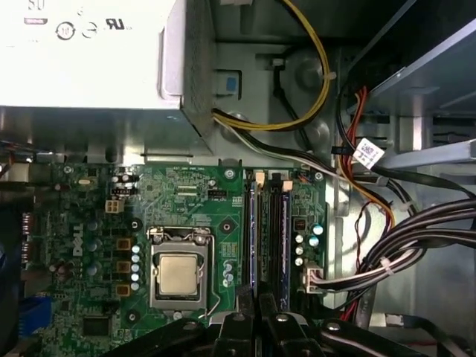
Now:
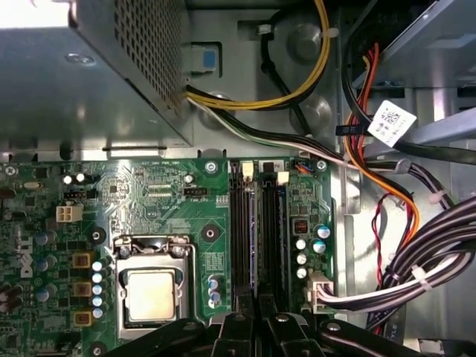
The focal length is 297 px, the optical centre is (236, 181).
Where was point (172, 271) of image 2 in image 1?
[195, 256]
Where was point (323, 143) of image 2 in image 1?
[321, 158]
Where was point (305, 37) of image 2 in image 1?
[310, 69]
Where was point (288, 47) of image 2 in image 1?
[297, 77]
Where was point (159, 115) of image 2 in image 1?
[201, 139]
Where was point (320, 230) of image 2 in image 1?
[315, 228]
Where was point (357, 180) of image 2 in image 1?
[347, 189]
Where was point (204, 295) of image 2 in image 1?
[220, 276]
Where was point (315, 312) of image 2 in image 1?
[308, 291]
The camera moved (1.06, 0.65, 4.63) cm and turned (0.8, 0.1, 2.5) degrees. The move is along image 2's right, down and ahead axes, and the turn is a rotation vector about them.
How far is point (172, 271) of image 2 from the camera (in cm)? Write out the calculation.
In image 1: (195, 256)
Lens distortion: small
Without the rotation = (195, 256) rotated by (-0.8, -0.1, -2.5) degrees = (198, 262)
Parallax in x = 198 − 172 = 26 px
Pixels from centre = 198 − 236 = -38 px
Depth = (focal length × move right − pixels from centre × move ahead) / parallax = (297 × 1.06 − (-38) × 4.63) / 26 = (314.82 − (-175.94)) / 26 = 490.76 / 26 = 18.9 cm
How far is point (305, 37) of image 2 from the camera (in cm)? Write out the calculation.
In image 1: (310, 69)
Lens distortion: small
Without the rotation = (310, 69) rotated by (-0.8, -0.1, -2.5) degrees = (304, 71)
Parallax in y = 71 − 37 = 34 px
Pixels from centre = 71 − 181 = -110 px
Depth = (focal length × move down − pixels from centre × move ahead) / parallax = (297 × 0.65 − (-110) × 4.63) / 34 = (193.05 − (-509.3)) / 34 = 702.35 / 34 = 20.7 cm
